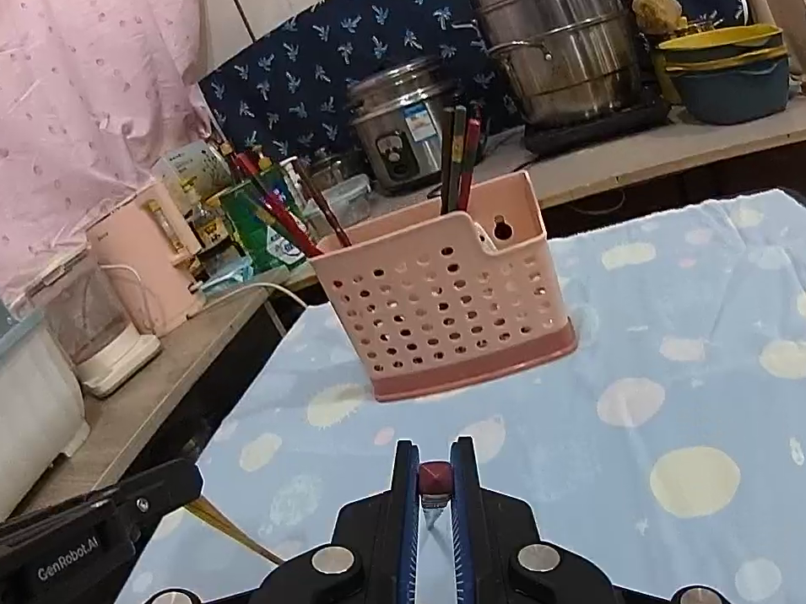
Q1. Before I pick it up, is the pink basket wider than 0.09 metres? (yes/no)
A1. Yes.

